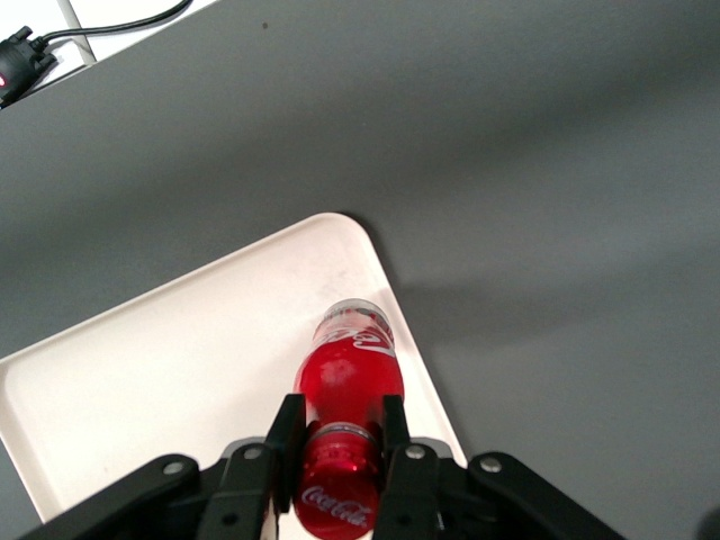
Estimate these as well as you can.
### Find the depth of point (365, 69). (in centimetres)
33.1 centimetres

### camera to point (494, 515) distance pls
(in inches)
3.7 inches

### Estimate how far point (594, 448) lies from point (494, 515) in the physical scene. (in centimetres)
30.7 centimetres

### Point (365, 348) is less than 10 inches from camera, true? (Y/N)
Y

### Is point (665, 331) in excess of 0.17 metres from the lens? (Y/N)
Y

